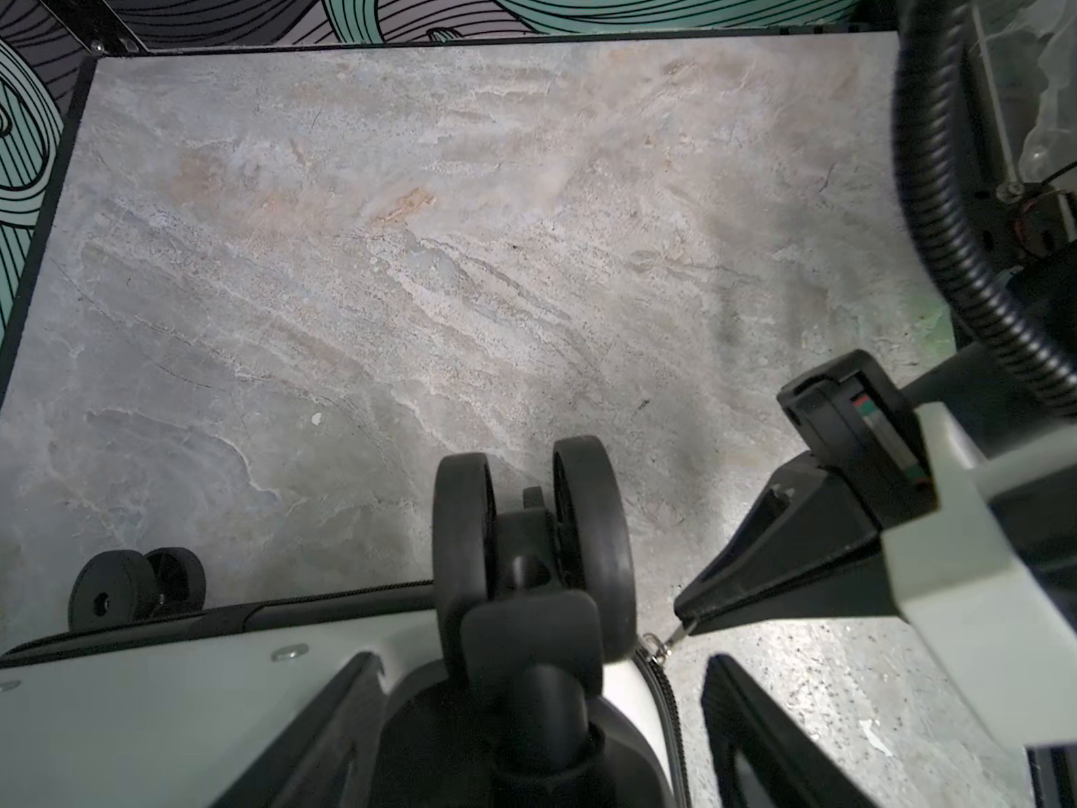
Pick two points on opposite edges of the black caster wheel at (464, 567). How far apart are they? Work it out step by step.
Physical size ~ 1.5 cm
Edges: (433, 567), (492, 567)
Size in the image = 492 - 433 = 59 px
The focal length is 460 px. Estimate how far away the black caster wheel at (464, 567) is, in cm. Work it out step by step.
Depth = focal length * physical size / size in the image = 460 * 1.5 / 59 = 11.7 cm
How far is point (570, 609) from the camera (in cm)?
10.7
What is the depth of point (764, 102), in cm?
36.9
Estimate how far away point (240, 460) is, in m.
0.33
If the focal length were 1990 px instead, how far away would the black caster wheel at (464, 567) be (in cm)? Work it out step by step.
Depth = focal length * physical size / size in the image = 1990 * 1.5 / 59 = 50.6 cm
